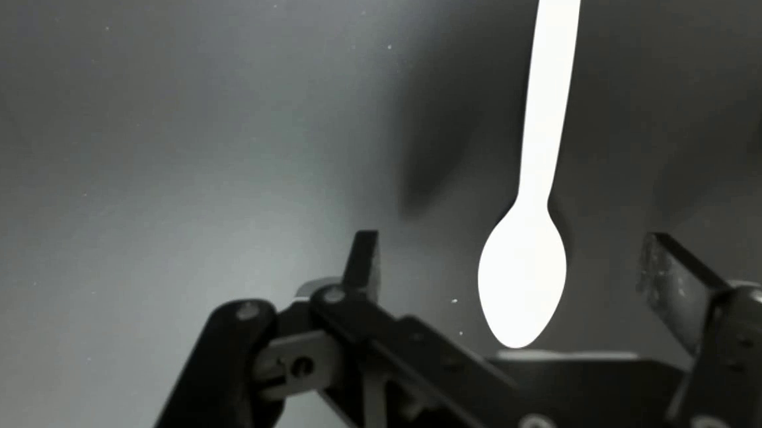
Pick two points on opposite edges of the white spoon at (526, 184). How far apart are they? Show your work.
True span ≈ 12.1 cm
Endpoints: (517, 347), (536, 14)
Span in pixels = √((536 − 517)² + (347 − 14)²) = 334 px
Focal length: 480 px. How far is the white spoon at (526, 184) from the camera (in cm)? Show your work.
Distance from the camera = focal length × true span / span in pixels = 480 × 12.1 / 334 = 17.4 cm
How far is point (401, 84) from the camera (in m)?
0.168
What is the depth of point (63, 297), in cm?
20.3
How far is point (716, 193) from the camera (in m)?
0.175
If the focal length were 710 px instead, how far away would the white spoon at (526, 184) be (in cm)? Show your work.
Distance from the camera = focal length × true span / span in pixels = 710 × 12.1 / 334 = 25.7 cm
